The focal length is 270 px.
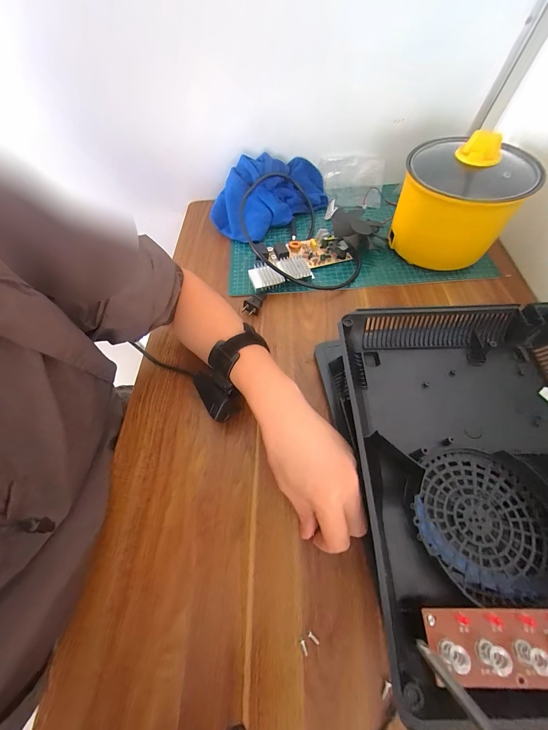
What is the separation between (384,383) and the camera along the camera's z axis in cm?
33.5

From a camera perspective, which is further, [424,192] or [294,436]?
[424,192]

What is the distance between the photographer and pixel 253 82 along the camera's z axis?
2.447 feet

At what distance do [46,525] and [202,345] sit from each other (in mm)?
231

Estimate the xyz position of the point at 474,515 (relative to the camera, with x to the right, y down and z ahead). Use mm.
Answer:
(191, 143, 258)

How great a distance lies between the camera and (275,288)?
0.449 meters

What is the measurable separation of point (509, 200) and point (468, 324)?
0.553 feet

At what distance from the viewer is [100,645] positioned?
24.6 cm

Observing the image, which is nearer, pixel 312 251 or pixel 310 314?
pixel 310 314

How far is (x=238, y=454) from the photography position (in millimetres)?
320

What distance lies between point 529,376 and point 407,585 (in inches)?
10.80

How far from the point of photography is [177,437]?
13.33 inches

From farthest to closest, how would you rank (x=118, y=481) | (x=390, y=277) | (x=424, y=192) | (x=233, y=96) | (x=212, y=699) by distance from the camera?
1. (x=233, y=96)
2. (x=390, y=277)
3. (x=424, y=192)
4. (x=118, y=481)
5. (x=212, y=699)

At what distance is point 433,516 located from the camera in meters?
0.258

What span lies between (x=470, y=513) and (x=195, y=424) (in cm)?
30.7

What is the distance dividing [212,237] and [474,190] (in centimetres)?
43.9

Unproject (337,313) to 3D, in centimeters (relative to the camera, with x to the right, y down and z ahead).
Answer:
(10.1, -8.2, 43.3)

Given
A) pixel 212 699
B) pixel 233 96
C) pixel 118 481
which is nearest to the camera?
pixel 212 699

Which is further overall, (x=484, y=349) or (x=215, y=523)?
(x=484, y=349)

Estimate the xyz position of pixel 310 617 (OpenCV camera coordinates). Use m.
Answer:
(0.033, 0.231, 0.247)

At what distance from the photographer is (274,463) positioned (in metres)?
0.252

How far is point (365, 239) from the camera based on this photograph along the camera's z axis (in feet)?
1.580

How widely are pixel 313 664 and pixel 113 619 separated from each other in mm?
187
